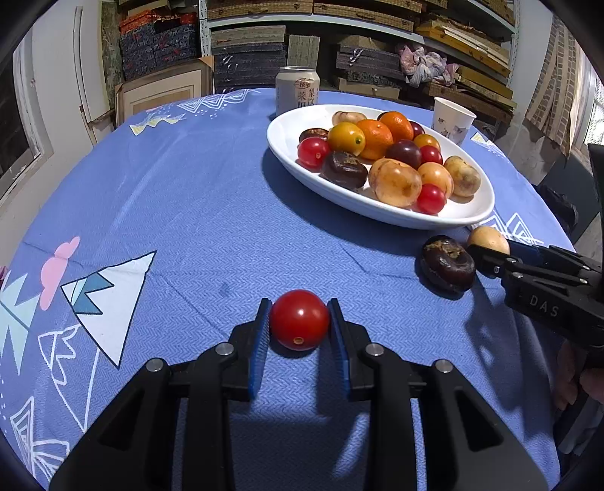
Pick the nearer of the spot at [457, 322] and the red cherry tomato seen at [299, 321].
red cherry tomato seen at [299, 321]

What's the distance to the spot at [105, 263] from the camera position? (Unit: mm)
143

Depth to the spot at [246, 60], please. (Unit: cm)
90.1

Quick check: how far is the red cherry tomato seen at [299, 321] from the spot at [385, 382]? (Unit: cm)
5.0

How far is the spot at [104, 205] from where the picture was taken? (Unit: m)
0.188

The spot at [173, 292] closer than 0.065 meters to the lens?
nope

